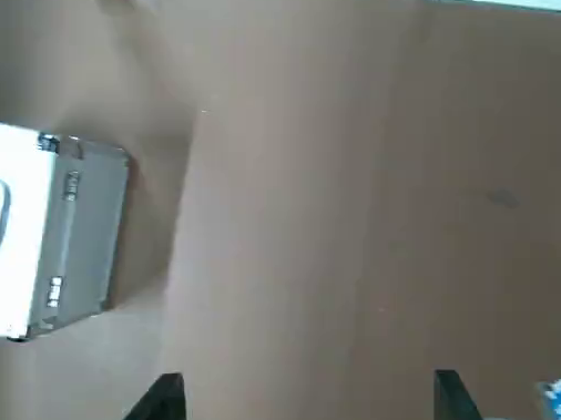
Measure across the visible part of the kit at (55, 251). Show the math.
Physical size ≈ 24.0 cm
Edge pixels: (55, 135), (55, 329)
Size in the image = 329 - 135 = 194 px
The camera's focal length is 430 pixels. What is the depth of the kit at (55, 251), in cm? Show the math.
Depth = focal length × physical size / size in the image = 430 × 24.0 / 194 = 53.2 cm
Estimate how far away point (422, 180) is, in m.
0.60
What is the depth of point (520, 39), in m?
0.58
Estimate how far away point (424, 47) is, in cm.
59.6
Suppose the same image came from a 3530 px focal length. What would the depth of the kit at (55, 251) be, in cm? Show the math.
Depth = focal length × physical size / size in the image = 3530 × 24.0 / 194 = 436.7 cm
